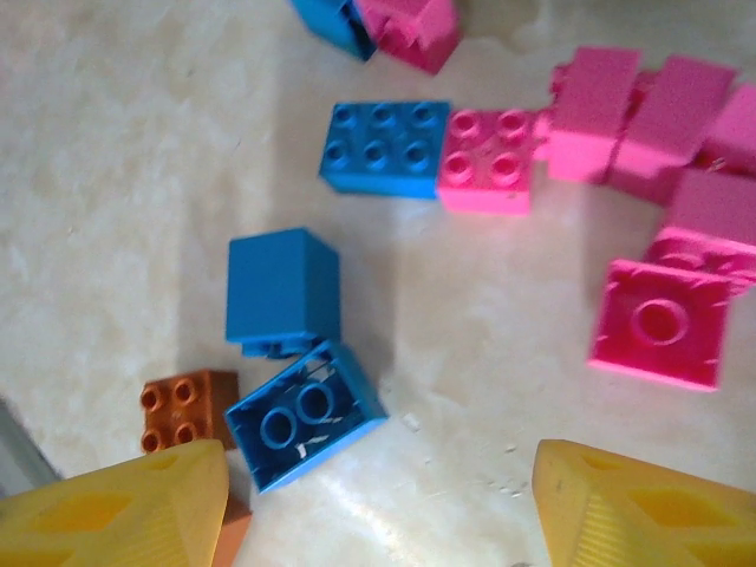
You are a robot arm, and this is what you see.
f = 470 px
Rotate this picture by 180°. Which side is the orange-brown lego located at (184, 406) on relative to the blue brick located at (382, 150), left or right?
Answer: right
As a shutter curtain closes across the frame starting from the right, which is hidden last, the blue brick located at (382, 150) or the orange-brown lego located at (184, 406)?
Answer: the orange-brown lego
